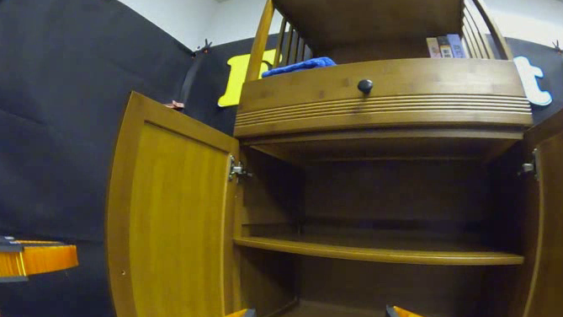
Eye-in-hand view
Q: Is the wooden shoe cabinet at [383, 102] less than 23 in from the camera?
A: yes
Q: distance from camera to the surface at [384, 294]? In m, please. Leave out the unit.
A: 0.649
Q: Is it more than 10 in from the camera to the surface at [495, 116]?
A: yes
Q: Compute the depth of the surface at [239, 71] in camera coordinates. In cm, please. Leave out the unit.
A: 119.6
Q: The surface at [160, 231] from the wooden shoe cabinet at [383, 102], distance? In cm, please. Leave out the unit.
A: 43.7
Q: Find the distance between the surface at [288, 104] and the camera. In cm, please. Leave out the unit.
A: 52.5
